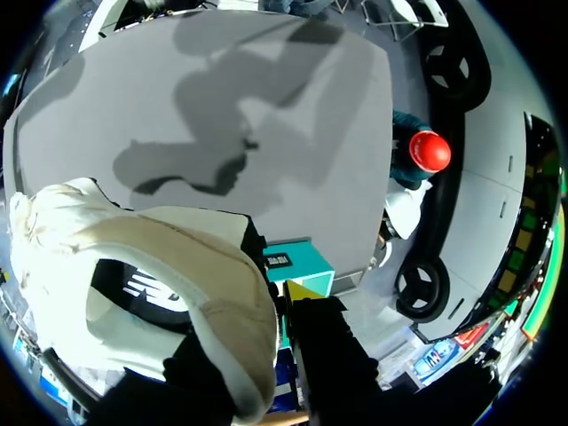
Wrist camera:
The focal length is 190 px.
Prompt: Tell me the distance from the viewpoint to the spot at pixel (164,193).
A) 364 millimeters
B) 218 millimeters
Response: A

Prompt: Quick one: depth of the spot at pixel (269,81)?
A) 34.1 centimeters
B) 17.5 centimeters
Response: A

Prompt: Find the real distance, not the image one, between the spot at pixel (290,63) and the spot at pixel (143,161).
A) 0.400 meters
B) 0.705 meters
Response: A

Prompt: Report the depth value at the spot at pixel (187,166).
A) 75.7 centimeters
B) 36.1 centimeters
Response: B

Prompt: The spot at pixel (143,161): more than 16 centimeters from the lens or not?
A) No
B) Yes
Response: B

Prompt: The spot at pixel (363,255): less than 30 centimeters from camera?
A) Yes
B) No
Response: B

